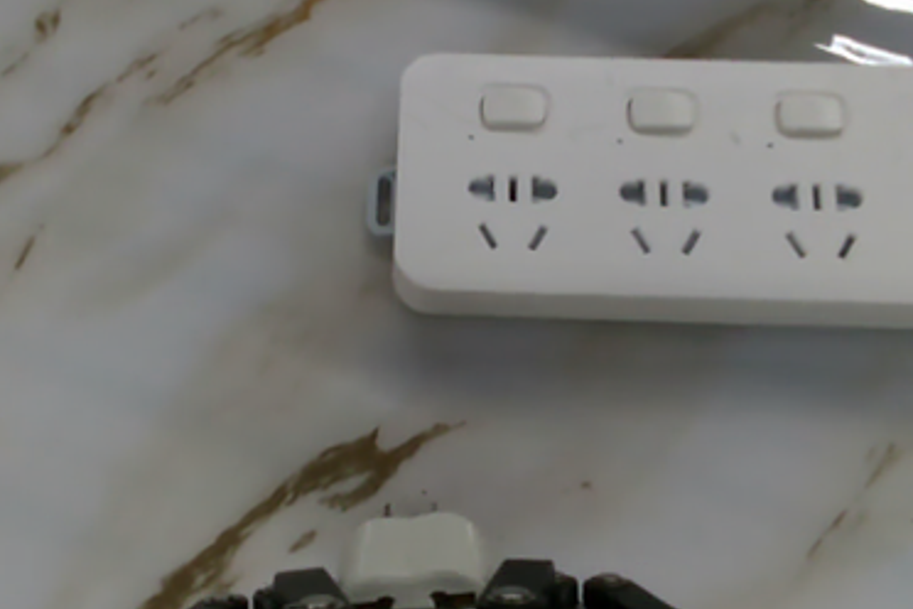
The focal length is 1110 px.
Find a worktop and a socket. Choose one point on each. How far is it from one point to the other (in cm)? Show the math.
Worktop: at (1, 330), depth ≈ 32.2 cm
Socket: at (762, 187), depth ≈ 30.8 cm
Offset in the image plane ≈ 22.0 cm
Depth offset = 32.2 − 30.8 = 1.4 cm
Distance = √(offset in the image plane² + depth offset²) = √(22.0² + 1.4²) = 22.0 cm
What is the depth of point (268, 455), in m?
0.313
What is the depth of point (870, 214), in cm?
30.6
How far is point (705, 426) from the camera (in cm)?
31.8
